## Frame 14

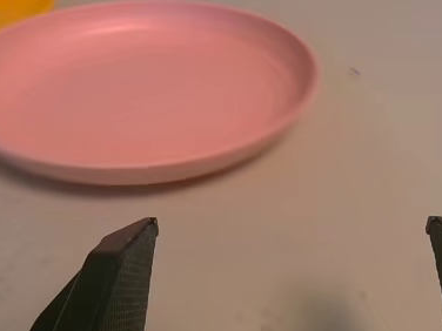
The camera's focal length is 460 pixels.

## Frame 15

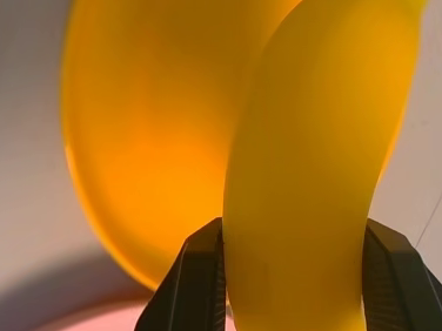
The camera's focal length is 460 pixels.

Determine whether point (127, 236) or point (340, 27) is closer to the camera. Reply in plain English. The closer one is point (340, 27).
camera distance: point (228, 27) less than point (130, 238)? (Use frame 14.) no
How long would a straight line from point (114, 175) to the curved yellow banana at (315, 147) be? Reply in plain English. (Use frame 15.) Just about 3.6 inches.
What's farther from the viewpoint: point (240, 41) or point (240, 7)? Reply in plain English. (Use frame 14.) Point (240, 7), by depth.
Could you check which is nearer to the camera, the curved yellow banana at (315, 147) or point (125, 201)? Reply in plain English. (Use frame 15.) Looks like the curved yellow banana at (315, 147).
